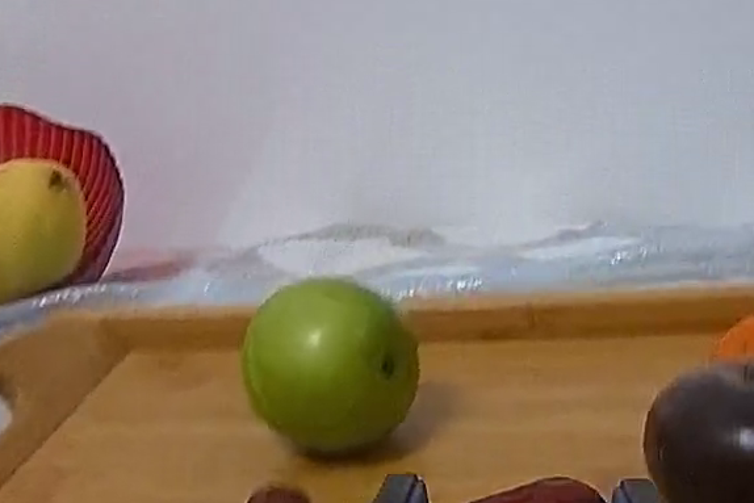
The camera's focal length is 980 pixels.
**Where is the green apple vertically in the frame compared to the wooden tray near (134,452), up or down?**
up

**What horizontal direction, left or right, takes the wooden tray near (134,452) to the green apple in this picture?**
right

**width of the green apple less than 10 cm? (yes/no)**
yes

